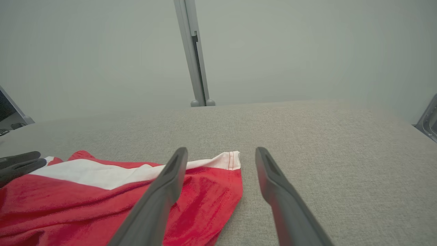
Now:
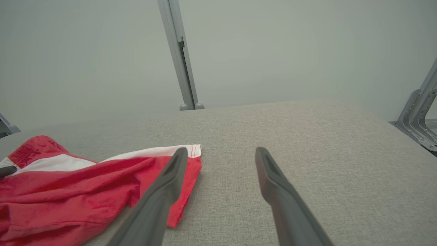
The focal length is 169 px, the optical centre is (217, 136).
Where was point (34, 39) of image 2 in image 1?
[49, 32]
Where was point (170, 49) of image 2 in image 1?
[183, 44]
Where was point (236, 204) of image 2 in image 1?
[254, 208]
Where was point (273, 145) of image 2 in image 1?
[292, 146]
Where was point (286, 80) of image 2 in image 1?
[302, 78]
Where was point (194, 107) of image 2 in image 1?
[205, 103]
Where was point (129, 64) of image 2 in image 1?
[141, 58]
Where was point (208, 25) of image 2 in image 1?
[222, 19]
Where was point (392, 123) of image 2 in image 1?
[414, 126]
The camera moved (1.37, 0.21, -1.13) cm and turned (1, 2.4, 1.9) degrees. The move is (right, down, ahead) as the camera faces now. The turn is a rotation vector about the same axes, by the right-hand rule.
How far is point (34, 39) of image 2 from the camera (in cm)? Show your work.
In image 1: (49, 32)
Lens distortion: too large to triangulate
Estimated depth ~ 63.0 cm
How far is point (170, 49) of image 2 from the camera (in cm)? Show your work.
In image 1: (183, 44)
Lens distortion: small
Without the rotation = (183, 44) rotated by (-1, -2.4, -1.9) degrees = (173, 48)
Disparity in x = 173 - 170 = 3 px, too small to triangulate
Estimated depth ~ 65.0 cm
